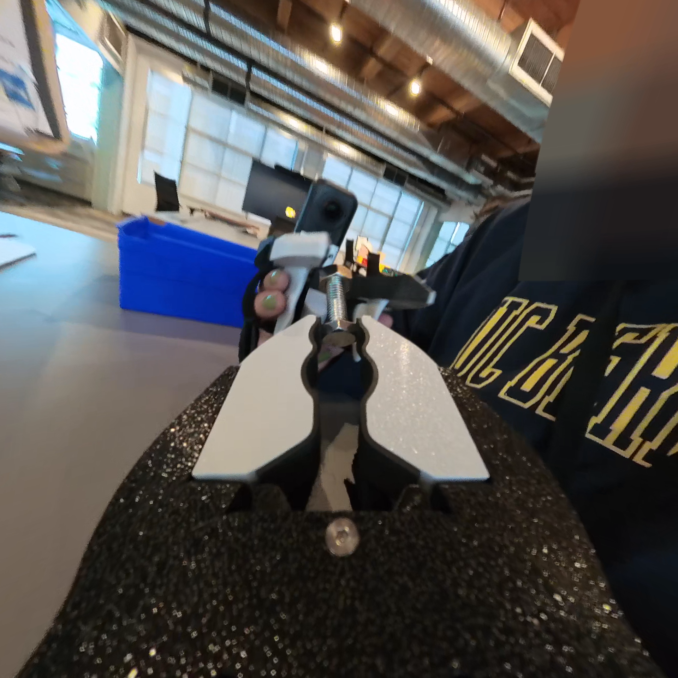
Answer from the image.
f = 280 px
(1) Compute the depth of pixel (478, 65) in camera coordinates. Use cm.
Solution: 237.6 centimetres.
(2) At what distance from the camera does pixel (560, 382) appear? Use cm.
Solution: 19.1 centimetres.
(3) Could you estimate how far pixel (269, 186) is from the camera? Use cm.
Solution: 493.6 centimetres.
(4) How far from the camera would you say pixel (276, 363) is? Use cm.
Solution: 9.6 centimetres.
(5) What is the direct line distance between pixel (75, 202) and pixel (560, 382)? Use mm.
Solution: 6977 millimetres.
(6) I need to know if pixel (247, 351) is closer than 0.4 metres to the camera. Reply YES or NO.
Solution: YES.
